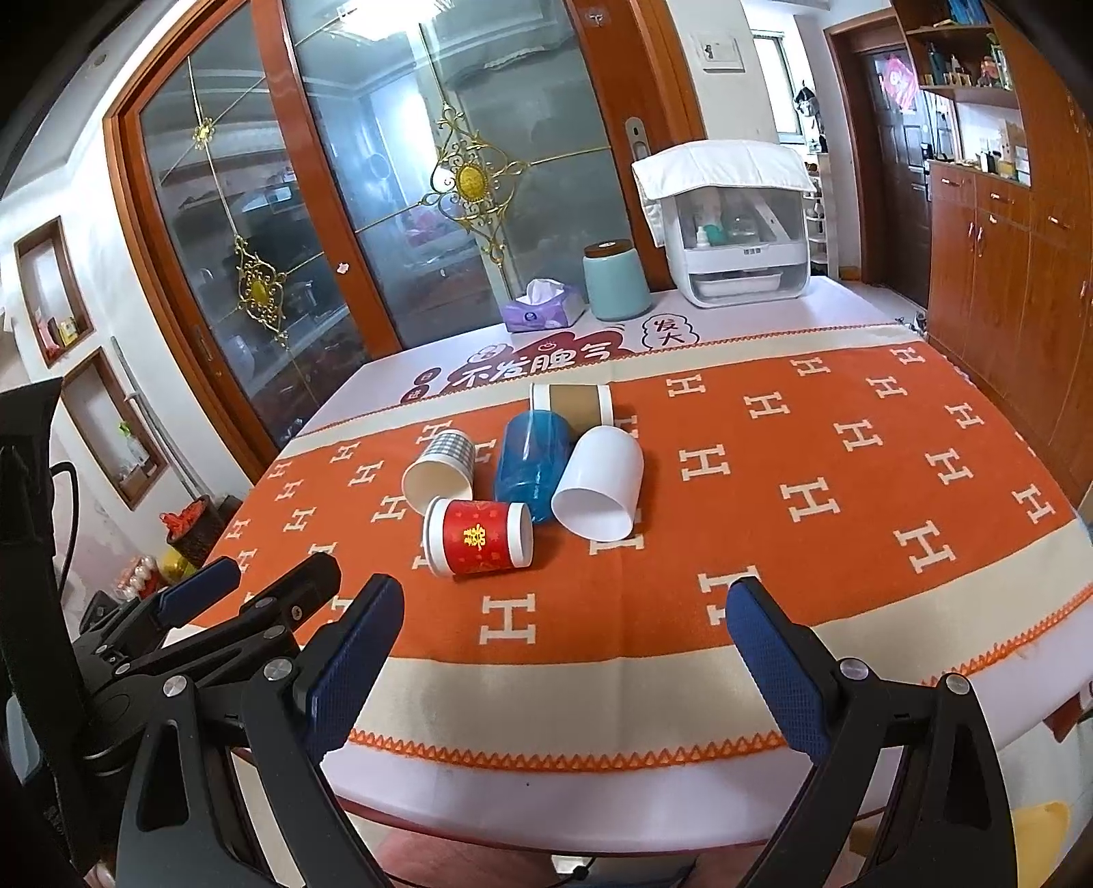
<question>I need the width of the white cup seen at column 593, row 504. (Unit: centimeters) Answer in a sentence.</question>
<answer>The white cup seen at column 593, row 504 is approximately 6cm in width.</answer>
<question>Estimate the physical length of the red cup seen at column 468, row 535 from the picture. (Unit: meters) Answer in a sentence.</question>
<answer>The actual length of the red cup seen at column 468, row 535 is close to 0.09m.</answer>
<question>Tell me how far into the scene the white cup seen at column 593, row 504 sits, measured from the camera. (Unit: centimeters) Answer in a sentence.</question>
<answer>The camera sees the white cup seen at column 593, row 504 at a depth of 33cm.</answer>
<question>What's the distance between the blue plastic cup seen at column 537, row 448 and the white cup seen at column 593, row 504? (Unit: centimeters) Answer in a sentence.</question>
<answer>The distance separating the blue plastic cup seen at column 537, row 448 and the white cup seen at column 593, row 504 is roughly 9cm.</answer>
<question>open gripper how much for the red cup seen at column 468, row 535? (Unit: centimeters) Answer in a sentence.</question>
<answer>To grasp the red cup seen at column 468, row 535, the gripper must open about 6cm.</answer>
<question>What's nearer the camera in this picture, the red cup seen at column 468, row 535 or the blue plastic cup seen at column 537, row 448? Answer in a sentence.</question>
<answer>Between the blue plastic cup seen at column 537, row 448 and the red cup seen at column 468, row 535, the nearer to the camera turns out to be the red cup.</answer>
